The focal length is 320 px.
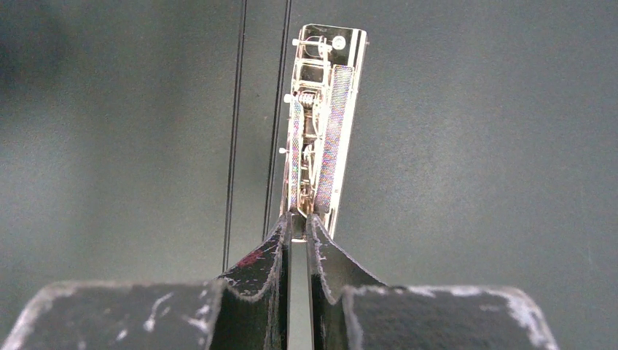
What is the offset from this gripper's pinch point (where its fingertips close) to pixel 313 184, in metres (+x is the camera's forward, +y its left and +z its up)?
(0.002, -0.006, 0.017)

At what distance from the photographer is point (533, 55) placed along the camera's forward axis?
0.456 feet

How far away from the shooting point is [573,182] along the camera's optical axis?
0.151m

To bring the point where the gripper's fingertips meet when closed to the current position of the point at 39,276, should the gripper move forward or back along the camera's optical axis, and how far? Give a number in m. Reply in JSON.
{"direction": "forward", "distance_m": 0.026}

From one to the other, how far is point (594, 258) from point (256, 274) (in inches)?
7.08

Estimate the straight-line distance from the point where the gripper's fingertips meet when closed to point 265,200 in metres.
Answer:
0.023

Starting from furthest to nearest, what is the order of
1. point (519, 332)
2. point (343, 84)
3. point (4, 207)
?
point (4, 207), point (343, 84), point (519, 332)

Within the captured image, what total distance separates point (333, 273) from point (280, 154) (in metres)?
0.083

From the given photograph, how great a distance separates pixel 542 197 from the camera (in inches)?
6.06

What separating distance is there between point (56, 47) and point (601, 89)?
0.825 ft

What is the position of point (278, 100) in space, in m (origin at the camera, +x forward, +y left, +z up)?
(0.148, 0.015, 0.036)

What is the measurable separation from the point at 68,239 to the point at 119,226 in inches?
1.22

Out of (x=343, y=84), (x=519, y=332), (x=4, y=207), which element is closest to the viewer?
(x=519, y=332)

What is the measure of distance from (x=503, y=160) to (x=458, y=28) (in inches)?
2.56

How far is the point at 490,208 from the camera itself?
156 millimetres

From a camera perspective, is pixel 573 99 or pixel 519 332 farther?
pixel 573 99

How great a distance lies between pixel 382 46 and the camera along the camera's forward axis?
14.0 centimetres

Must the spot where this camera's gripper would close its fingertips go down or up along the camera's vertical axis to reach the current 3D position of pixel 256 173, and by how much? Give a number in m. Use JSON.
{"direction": "up", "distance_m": 0.022}

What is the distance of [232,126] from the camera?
0.496ft

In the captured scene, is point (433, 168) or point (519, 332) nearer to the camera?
point (519, 332)

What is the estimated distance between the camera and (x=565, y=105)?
0.470ft

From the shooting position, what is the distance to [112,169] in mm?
158

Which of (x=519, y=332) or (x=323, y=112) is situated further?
(x=323, y=112)

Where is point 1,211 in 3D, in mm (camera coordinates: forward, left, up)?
(166, 164, -18)

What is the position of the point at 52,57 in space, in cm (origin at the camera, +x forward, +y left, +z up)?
(14.7, 12.1, 5.6)

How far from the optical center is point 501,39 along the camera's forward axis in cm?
13.8

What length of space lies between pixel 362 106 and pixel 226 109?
6.4 centimetres
